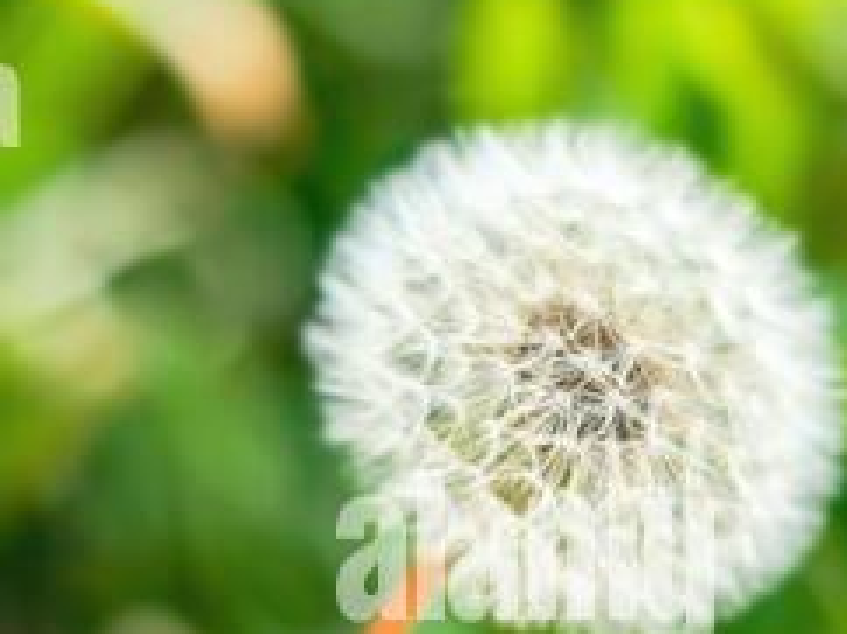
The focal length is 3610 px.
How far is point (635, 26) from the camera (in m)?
0.37
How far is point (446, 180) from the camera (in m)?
0.28
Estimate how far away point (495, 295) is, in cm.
28.0
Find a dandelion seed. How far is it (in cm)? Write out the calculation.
Position in the image: (582, 376)
Edge pixels: (365, 208), (806, 544)
Size in the image = √((806 - 365)² + (544 - 208)²) = 554 px
Physical size ≈ 4.3 cm
Depth = focal length · physical size / size in the image = 3610 · 4.3 / 554 = 28.0 cm
